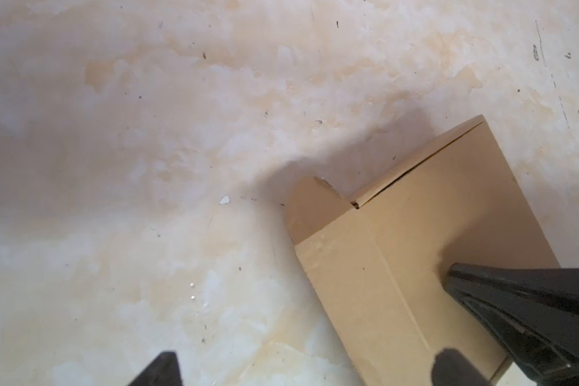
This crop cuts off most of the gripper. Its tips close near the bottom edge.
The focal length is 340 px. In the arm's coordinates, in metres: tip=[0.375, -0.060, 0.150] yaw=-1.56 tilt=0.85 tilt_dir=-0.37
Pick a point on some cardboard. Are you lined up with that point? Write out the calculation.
Cardboard: pixel (444, 211)
Spot straight below the gripper: (218, 329)
Error right in the picture ~ 0.148 m
Error up in the picture ~ 0.072 m
Picture right, in the arm's axes = (cos(yaw), sin(yaw)) = (cos(-1.56), sin(-1.56)) = (0.011, -1.000)
Picture up, in the arm's axes = (-sin(yaw), cos(yaw)) = (1.000, 0.011)
Move = error right * picture right + error up * picture up = 0.148 * (0.011, -1.000) + 0.072 * (1.000, 0.011) = (0.074, -0.147) m
Goal = tip + move = (0.375, -0.060) + (0.074, -0.147) = (0.449, -0.207) m
Length of the move = sqrt(0.074**2 + (-0.147)**2) = 0.165 m
Lined up (within 0.02 m)? 0.165 >= 0.02, so no
